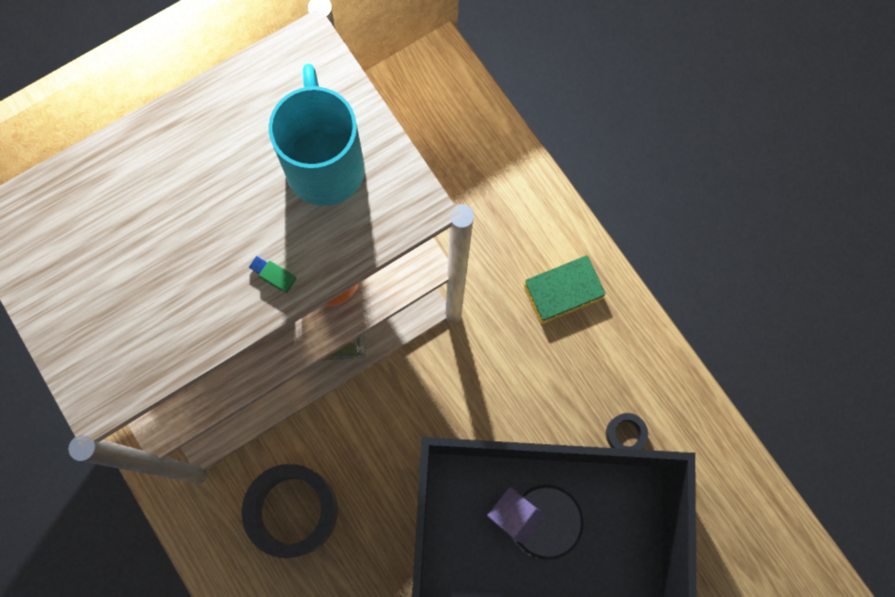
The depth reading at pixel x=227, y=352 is 0.772 metres.
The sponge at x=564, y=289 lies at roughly 1.159 metres from the camera.
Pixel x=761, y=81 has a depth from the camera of 2.081 metres.
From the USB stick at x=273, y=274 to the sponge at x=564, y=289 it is 0.478 metres.
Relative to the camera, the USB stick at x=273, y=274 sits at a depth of 0.779 metres.
